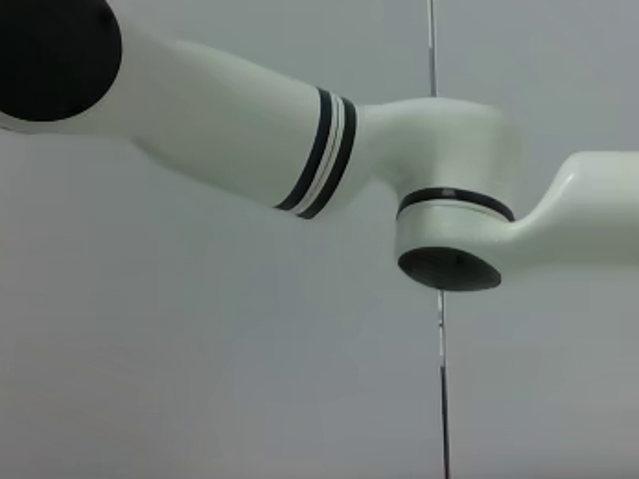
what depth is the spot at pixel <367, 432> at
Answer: Around 0.878 metres.
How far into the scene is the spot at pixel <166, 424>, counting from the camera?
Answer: Around 0.874 metres.
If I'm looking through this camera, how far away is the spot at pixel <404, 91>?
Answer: Around 0.843 metres.
